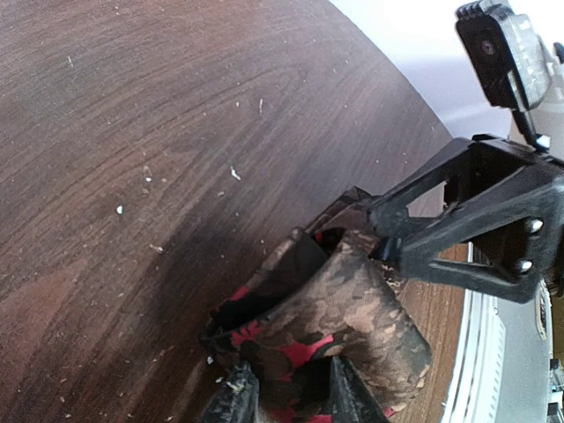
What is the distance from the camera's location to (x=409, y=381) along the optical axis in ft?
0.309

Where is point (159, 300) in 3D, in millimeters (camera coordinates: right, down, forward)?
(-56, 35, 116)

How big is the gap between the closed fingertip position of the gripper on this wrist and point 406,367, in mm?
42

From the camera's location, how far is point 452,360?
22.1cm

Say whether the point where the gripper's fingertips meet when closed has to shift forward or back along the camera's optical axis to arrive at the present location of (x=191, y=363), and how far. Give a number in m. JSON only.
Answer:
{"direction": "forward", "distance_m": 0.020}

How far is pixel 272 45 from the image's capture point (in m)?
0.236

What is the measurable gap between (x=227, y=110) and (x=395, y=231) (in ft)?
0.412

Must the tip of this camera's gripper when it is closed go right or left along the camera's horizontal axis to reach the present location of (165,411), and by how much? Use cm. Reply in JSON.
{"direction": "left", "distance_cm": 5.3}

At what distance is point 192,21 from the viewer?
19.1 centimetres

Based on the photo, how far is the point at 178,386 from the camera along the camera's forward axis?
0.105 metres

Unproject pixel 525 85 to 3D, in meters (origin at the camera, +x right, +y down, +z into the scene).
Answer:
(0.106, -0.061, 0.095)

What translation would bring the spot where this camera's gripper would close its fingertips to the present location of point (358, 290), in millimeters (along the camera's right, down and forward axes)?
(21, -29, 1)

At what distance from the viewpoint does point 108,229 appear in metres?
0.113

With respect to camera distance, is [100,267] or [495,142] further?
[495,142]

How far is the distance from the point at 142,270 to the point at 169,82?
0.115m

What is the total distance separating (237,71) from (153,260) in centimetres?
14.8

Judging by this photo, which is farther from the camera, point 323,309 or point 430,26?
point 430,26

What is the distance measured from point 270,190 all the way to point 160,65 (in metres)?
0.109

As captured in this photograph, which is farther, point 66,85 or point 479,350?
point 479,350

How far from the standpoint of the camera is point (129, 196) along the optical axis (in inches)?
4.87

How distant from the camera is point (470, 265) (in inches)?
4.73

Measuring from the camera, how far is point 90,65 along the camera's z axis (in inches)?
5.12

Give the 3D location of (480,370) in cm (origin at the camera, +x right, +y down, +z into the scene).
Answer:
(20.3, 16.0, 24.3)

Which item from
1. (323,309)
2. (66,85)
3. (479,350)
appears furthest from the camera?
(479,350)

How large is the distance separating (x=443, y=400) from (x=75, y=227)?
0.283 m

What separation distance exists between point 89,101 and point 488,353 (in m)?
0.421

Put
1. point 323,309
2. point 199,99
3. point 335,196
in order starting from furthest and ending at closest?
point 335,196
point 199,99
point 323,309
